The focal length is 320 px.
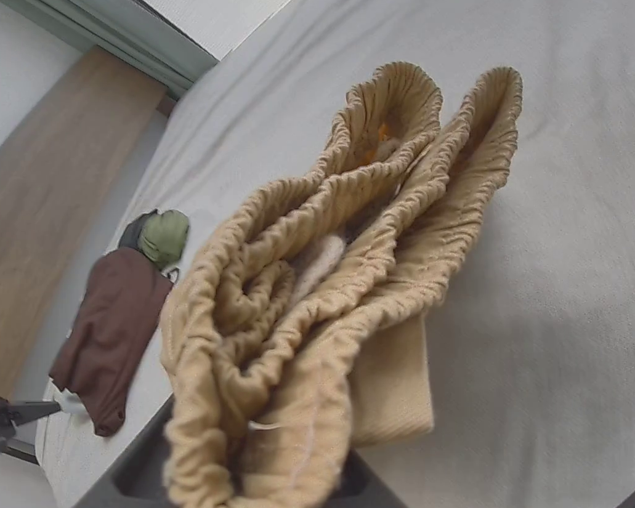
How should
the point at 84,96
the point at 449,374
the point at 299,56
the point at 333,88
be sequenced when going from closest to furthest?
1. the point at 449,374
2. the point at 333,88
3. the point at 299,56
4. the point at 84,96

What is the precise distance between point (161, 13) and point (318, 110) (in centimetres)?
116.2

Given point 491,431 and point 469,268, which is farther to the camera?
point 469,268

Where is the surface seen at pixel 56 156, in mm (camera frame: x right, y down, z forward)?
(-850, -310, 790)

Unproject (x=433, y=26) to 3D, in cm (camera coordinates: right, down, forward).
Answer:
(14.7, -25.1, 31.5)

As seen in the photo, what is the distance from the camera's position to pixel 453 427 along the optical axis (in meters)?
0.170

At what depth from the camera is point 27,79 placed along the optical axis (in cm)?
77.0

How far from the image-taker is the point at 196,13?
993 mm

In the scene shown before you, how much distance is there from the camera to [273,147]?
44.4 centimetres

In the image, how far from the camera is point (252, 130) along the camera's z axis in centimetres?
51.8

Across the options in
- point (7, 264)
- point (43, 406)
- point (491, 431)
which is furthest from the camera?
point (7, 264)

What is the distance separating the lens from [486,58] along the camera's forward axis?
24.9cm

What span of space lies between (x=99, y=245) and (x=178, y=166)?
1.439 ft

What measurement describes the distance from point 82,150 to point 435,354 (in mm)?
1175

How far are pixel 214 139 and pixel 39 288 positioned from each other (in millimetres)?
673

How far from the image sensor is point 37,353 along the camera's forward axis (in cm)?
66.4

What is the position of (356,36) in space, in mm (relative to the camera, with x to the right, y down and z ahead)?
(73, -320, 423)

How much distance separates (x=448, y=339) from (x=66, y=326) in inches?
38.65

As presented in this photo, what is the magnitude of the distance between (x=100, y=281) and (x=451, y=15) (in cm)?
68.2

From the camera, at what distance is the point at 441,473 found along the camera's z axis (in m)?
0.161

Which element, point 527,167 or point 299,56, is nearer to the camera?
point 527,167

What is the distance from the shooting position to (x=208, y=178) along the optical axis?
56.1cm

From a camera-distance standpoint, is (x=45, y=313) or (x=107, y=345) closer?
(x=107, y=345)
